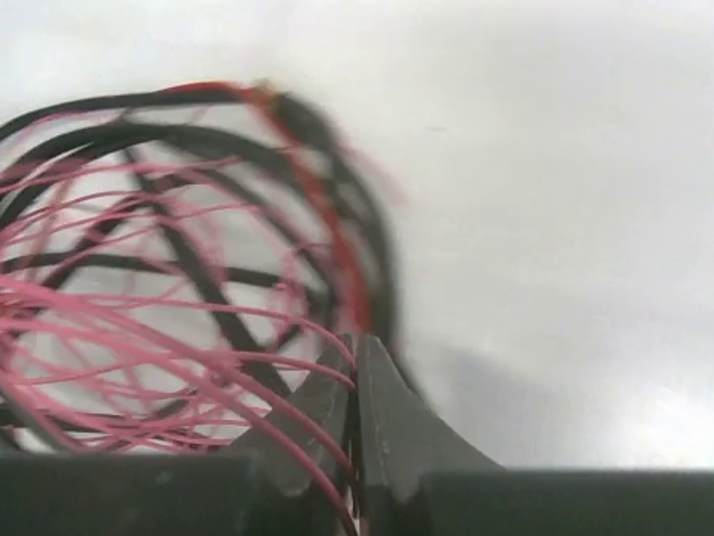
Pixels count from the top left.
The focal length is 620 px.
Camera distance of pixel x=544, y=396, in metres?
about 0.23 metres
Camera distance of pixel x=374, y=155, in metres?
about 0.27 metres
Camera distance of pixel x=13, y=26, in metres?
about 0.35 metres
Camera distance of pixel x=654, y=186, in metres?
about 0.24 metres
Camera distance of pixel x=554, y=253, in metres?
about 0.24 metres
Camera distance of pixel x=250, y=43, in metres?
about 0.30 metres
